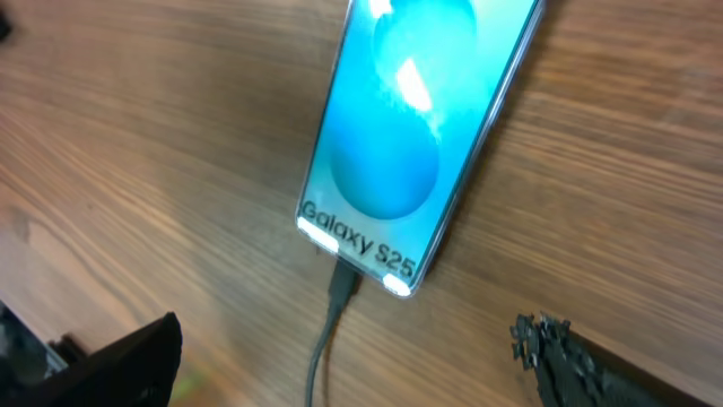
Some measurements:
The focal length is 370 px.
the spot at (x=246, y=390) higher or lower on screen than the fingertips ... lower
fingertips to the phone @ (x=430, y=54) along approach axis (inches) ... 3.0
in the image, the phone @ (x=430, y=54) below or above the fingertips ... above
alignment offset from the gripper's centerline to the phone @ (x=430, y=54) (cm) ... right by 2.7 / up by 6.5
